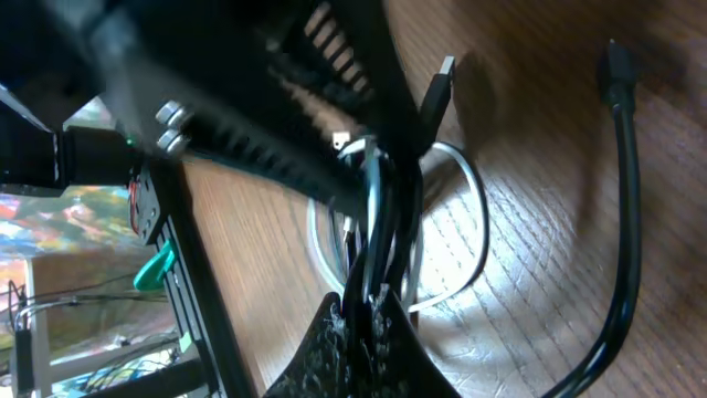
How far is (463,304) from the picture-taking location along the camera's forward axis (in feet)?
0.540

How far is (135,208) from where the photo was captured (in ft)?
1.303

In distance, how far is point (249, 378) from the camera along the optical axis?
292 mm

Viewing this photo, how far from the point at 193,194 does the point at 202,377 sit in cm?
17.1

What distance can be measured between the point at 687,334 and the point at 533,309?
0.046 metres

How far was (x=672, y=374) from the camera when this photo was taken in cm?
11.6

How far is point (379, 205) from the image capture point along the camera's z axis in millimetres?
101

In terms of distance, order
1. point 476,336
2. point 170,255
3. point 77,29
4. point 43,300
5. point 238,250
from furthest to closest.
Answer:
point 43,300 → point 170,255 → point 238,250 → point 476,336 → point 77,29

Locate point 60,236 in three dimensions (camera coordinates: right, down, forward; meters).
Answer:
(-1.023, 0.136, 1.251)

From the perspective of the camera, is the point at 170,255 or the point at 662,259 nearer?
the point at 662,259

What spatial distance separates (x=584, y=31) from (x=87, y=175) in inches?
16.72

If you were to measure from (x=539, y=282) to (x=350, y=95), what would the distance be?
0.106 meters

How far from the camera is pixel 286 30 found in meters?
0.098

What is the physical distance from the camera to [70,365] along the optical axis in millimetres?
1170

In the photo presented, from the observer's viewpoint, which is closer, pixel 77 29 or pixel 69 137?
pixel 77 29

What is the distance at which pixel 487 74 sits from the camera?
156 mm

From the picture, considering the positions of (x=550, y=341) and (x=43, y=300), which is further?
(x=43, y=300)

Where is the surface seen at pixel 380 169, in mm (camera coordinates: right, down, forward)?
(9, -8, 106)

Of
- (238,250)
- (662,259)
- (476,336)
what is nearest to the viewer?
(662,259)

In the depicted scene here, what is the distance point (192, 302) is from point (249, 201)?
0.114 m

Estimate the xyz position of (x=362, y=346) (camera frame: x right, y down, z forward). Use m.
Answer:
(0.002, 0.028, 0.068)

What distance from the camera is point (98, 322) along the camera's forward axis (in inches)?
56.51

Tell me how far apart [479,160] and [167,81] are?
0.423 ft
